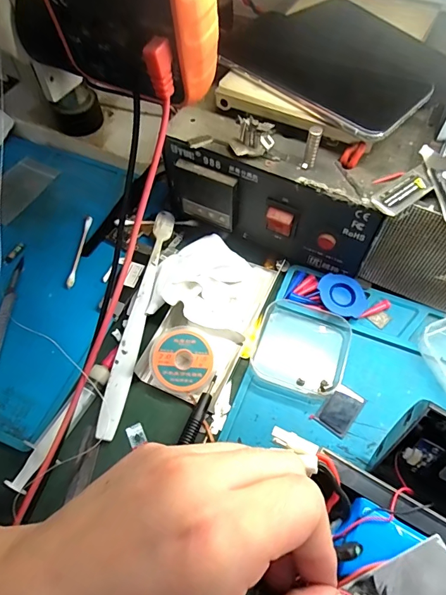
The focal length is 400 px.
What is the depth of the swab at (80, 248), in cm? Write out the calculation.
Edge pixels: (89, 216), (68, 289)
Physical size ≈ 6.3 cm
Size in the image = √((89 - 68)² + (289 - 216)²) = 76 px
Depth = focal length · physical size / size in the image = 400 · 6.3 / 76 = 33.2 cm
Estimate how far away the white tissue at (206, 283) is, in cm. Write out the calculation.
Edge pixels: (158, 268), (254, 290)
Physical size ≈ 7.4 cm
Size in the image = √((254 - 158)² + (290 - 268)²) = 98 px
Depth = focal length · physical size / size in the image = 400 · 7.4 / 98 = 30.2 cm
